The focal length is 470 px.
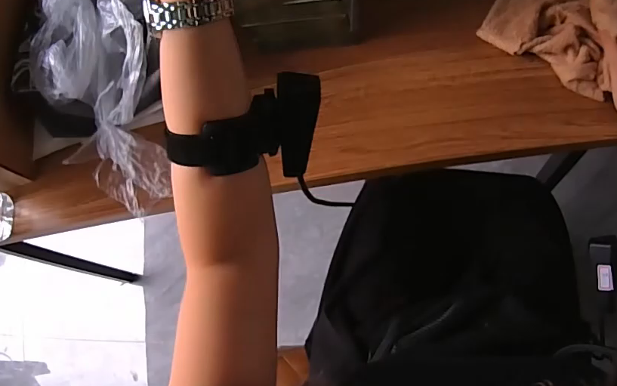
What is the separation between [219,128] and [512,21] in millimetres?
311

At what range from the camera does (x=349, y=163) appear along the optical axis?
41.7 centimetres

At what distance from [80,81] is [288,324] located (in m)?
0.858

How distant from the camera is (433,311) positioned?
484 mm

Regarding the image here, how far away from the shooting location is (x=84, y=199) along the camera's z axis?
48.1 cm

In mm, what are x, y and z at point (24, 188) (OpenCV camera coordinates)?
(-360, -11, 507)

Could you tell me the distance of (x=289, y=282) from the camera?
116.1 centimetres

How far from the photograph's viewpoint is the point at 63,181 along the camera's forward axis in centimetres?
48.6

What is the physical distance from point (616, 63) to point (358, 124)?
9.98 inches

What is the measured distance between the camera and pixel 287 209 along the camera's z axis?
1.251 m

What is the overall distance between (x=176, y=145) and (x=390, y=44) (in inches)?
10.07

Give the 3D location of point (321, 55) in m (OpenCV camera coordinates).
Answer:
(0.011, -0.140, 0.457)

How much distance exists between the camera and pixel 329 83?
1.460ft

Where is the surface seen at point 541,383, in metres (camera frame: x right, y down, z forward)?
(0.141, 0.116, 0.240)

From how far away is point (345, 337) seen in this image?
1.832 ft

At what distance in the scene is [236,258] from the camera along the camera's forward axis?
29.5 centimetres
